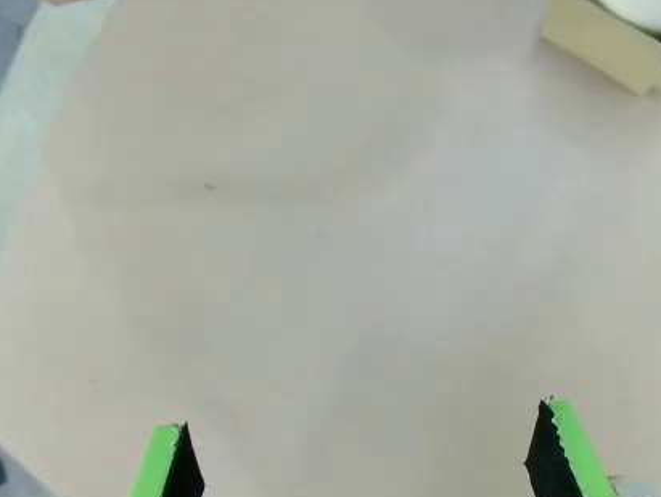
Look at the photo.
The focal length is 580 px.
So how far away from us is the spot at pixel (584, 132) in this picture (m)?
about 0.362 meters
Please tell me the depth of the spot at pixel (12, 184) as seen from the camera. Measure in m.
about 1.583 meters
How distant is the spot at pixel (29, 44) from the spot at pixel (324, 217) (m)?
about 1.602 meters
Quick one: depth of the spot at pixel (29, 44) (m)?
about 1.565 meters
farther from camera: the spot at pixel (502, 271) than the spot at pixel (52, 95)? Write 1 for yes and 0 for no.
0
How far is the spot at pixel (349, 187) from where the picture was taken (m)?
about 0.405 meters
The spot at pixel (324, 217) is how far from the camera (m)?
about 0.409 meters
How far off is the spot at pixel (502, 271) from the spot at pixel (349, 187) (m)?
about 0.119 meters
